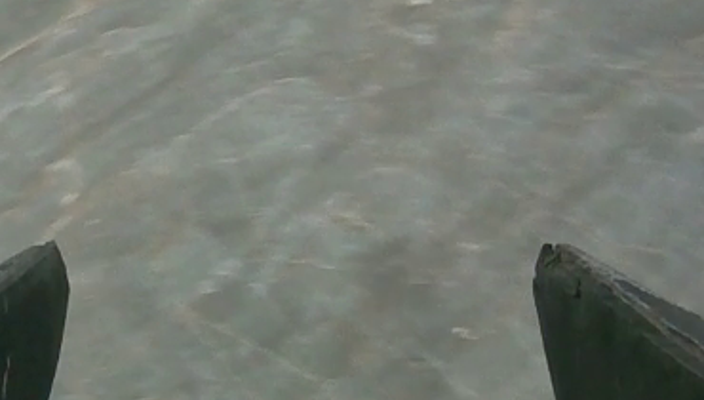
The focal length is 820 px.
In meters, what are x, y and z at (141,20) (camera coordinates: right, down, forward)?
(-0.091, -0.078, 0.349)

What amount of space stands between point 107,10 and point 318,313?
165mm

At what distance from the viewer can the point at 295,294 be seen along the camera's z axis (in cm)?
30.1

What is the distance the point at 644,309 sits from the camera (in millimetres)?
111

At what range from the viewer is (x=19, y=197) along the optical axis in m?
0.320

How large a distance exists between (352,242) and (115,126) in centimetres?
10.9

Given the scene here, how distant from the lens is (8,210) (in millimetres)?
318

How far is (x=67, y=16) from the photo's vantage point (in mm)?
351

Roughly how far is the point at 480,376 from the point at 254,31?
167 mm

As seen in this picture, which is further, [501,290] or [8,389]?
[501,290]

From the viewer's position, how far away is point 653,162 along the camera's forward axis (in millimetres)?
316

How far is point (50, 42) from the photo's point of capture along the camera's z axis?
0.347m

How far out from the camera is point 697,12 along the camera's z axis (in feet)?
1.116

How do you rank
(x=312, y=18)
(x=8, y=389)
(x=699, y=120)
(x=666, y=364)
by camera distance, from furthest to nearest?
(x=312, y=18)
(x=699, y=120)
(x=8, y=389)
(x=666, y=364)

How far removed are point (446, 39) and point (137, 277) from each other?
15.6 centimetres

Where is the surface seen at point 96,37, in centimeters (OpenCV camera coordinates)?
(-11.1, -7.0, 34.7)

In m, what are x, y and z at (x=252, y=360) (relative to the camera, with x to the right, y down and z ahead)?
(-0.036, 0.057, 0.293)

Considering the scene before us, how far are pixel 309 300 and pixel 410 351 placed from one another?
0.040 meters

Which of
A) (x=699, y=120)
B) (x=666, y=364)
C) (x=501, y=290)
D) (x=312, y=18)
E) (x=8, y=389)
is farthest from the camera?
(x=312, y=18)

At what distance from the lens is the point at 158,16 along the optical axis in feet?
1.147

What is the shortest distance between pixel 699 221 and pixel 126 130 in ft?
0.729

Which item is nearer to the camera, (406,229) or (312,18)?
(406,229)

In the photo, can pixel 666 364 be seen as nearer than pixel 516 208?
Yes
